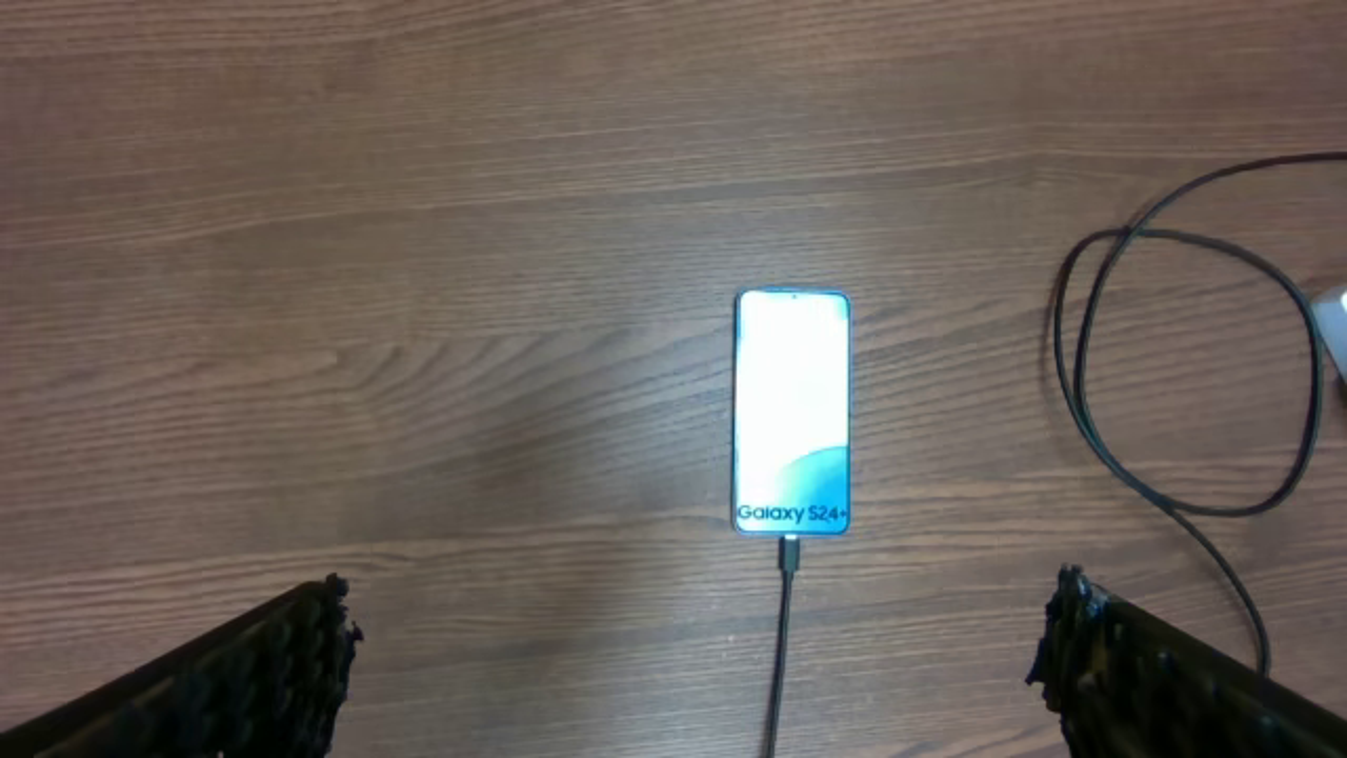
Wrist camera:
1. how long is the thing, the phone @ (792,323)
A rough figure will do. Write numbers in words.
One hundred fifty-eight millimetres.
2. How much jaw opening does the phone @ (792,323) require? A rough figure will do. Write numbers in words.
Seventy-four millimetres.
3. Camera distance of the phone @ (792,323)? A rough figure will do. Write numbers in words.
Four hundred forty-nine millimetres.
